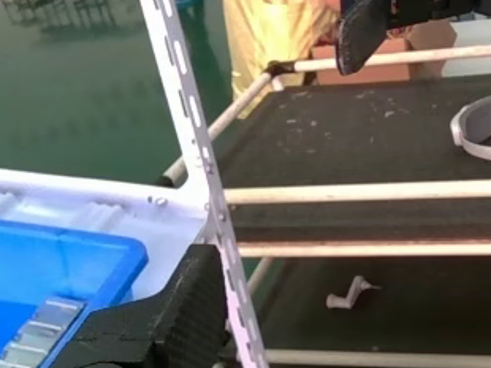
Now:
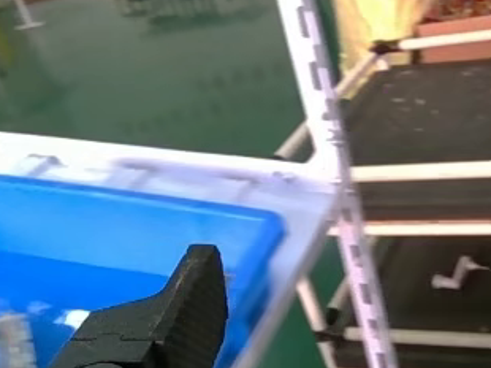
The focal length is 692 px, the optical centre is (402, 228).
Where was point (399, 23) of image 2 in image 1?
[294, 44]
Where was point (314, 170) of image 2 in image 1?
[187, 196]
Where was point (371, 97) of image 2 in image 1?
[264, 118]
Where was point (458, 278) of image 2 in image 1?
[351, 298]
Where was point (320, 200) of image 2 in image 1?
[193, 226]
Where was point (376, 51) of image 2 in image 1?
[270, 72]
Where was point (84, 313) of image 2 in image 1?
out of view
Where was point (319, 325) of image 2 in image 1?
hidden
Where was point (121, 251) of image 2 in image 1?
out of view
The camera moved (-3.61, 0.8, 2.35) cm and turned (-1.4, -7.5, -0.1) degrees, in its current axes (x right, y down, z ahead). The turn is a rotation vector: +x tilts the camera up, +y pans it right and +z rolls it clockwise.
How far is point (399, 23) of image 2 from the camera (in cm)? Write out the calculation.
In image 1: (294, 44)
Lens distortion: small
With the camera's turn undone = (294, 44) rotated by (1.4, 7.5, 0.1) degrees = (385, 28)
Shift in x = 385 − 399 = -14 px
Pixels from centre = 385 − 402 = -17 px
Depth = (focal length × move right − pixels from centre × move ahead) / shift = (692 × (-3.61) − (-17) × 2.35) / (-14) = (-2498.12 − (-39.95)) / (-14) = -2458.17 / (-14) = 175.6 cm
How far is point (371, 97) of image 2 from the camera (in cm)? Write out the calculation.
In image 1: (264, 118)
Lens distortion: small
With the camera's turn undone = (264, 118) rotated by (1.4, 7.5, 0.1) degrees = (356, 102)
Shift in x = 356 − 371 = -15 px
Pixels from centre = 356 − 402 = -46 px
Depth = (focal length × move right − pixels from centre × move ahead) / shift = (692 × (-3.61) − (-46) × 2.35) / (-15) = (-2498.12 − (-108.1)) / (-15) = -2390.02 / (-15) = 159.3 cm
